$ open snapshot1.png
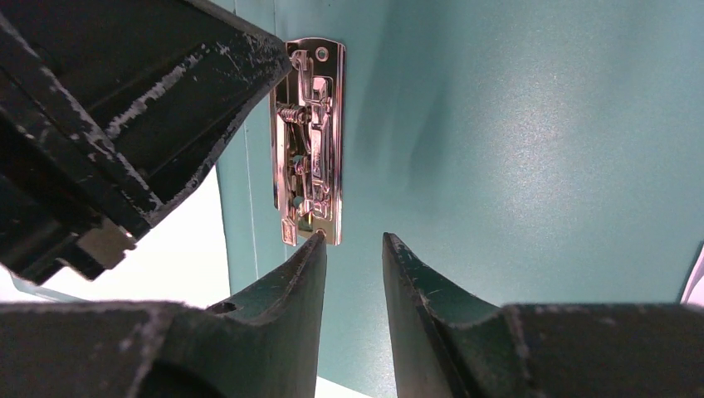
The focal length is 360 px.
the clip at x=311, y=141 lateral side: left
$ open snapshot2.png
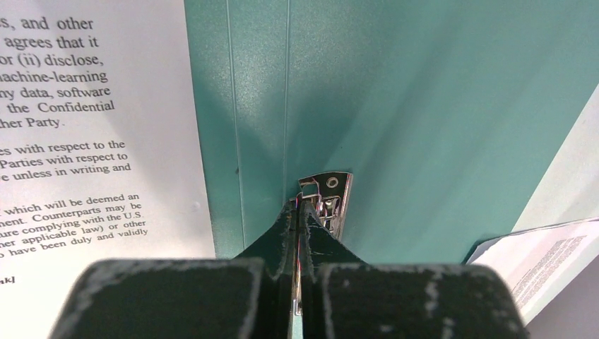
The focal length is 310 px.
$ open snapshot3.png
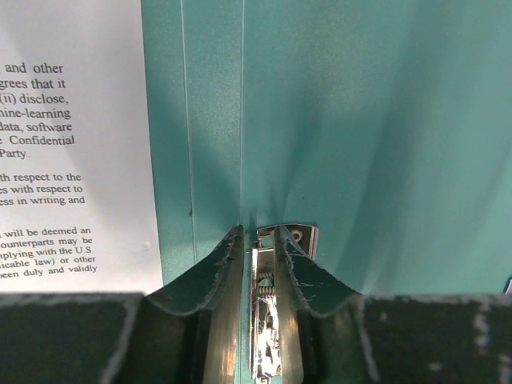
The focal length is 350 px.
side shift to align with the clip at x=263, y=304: 3 millimetres to the right
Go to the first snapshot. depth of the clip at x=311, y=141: 161 millimetres
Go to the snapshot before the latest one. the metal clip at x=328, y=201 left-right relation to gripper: right
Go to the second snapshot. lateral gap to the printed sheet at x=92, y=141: 65 millimetres to the left
